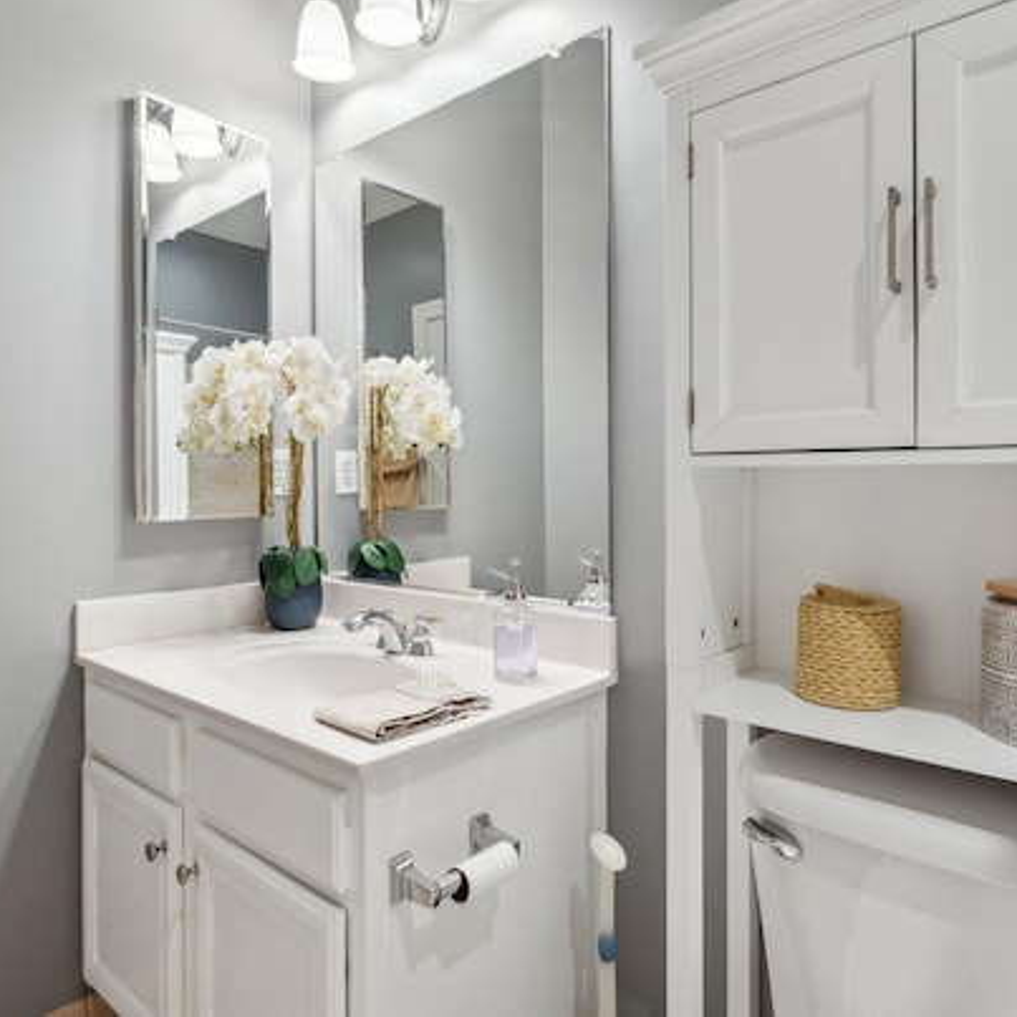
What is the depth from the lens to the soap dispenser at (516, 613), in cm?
134.7
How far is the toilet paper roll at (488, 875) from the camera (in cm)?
102.7
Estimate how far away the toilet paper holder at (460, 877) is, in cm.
101.8
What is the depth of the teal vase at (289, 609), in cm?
177.4
